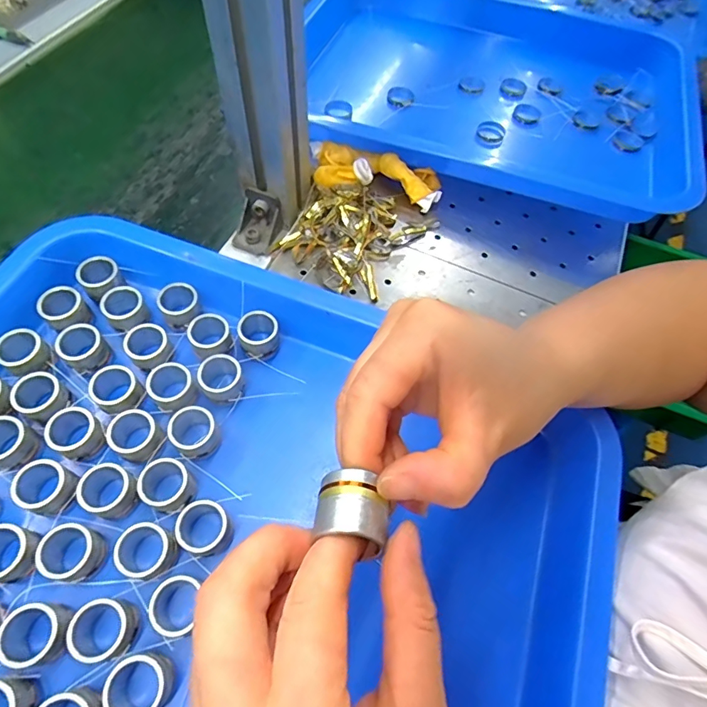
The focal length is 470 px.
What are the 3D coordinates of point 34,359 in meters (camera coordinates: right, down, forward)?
(-0.188, 0.004, 0.279)

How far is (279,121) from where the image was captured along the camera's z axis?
29.7 centimetres

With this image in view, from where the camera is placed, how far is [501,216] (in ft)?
1.31

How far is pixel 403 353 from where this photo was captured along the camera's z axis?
6.66 inches

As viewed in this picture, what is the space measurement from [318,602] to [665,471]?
36.6 cm

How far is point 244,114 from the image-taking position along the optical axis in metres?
0.30

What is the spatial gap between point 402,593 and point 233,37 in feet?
0.93

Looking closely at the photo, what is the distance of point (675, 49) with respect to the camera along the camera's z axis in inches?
19.74

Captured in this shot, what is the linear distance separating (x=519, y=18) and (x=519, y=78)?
10.5 centimetres

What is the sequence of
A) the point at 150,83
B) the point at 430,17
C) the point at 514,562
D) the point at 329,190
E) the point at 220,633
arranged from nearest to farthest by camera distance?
the point at 220,633 → the point at 514,562 → the point at 329,190 → the point at 150,83 → the point at 430,17

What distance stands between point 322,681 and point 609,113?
0.54 metres

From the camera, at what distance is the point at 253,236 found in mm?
357

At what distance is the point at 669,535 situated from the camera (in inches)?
9.15

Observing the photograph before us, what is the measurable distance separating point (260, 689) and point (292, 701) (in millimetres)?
10

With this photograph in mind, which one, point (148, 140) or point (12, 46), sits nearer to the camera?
point (148, 140)

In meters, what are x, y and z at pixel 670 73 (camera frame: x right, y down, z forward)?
(0.331, -0.293, 0.495)

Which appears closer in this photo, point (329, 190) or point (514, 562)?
point (514, 562)

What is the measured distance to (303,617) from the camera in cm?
12.8

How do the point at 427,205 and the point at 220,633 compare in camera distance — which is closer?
the point at 220,633

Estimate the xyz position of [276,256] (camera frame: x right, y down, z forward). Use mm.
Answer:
(-58, -74, 358)

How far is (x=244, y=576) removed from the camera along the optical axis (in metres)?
0.14

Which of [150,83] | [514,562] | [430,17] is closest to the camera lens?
[514,562]

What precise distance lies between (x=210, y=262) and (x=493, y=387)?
8.18 inches
